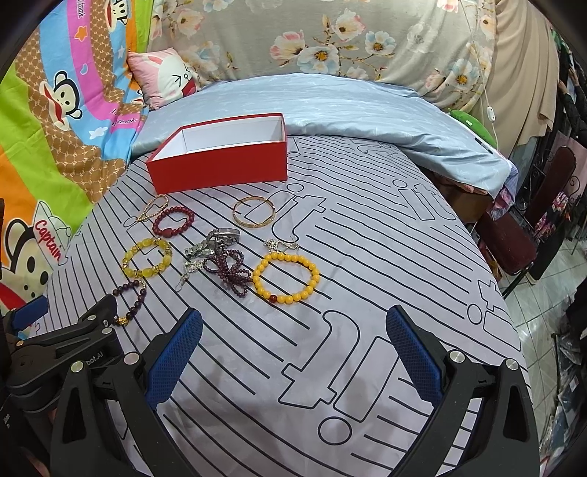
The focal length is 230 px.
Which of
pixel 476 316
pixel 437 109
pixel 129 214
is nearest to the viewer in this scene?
pixel 476 316

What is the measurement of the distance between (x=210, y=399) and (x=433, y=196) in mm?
408

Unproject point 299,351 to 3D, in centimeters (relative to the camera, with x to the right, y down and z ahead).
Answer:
(0.4, 8.7, 17.7)

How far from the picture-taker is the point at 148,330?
7.16 inches

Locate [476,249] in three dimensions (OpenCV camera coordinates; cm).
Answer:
(25.7, 0.4, 24.8)

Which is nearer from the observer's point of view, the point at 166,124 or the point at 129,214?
the point at 129,214

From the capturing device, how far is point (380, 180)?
34.8cm

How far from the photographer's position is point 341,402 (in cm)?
14.5

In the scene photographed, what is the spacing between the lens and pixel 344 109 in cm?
57.4

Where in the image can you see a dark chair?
(521, 235)

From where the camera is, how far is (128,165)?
0.459m

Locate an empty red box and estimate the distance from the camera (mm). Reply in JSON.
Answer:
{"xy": [220, 167], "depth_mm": 314}

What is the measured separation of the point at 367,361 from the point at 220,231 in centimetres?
20.2

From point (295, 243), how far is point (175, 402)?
207mm

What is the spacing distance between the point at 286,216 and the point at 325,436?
0.246 m

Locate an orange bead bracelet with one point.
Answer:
[286,273]

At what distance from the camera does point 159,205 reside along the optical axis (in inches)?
12.38

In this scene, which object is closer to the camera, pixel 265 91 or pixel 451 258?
pixel 451 258

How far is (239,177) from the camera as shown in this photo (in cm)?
33.2

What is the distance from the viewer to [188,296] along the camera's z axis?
212 millimetres

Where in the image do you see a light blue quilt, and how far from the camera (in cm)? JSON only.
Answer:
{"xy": [330, 106], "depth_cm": 58.1}

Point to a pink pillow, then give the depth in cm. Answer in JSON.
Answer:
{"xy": [165, 77], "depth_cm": 68.9}
